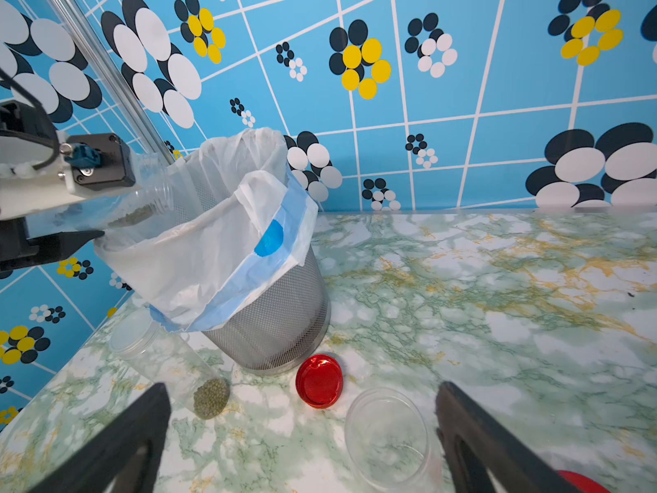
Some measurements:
- Swiping the jar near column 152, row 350 away from the gripper: left or right, from the camera's view?
a. left
b. right
- a
- The jar would fall on which page of a book spread, left or right, if the image is printed as-is?
a. right
b. left
- b
- If the white bag near column 199, row 259 slid sideways at a constant speed, which way, left or right, would get it out of the photo sooner?
a. left
b. right
- a
- After mirroring the image top-to-bottom, is the white bag near column 199, row 259 on the right or left side?
a. left
b. right
- a
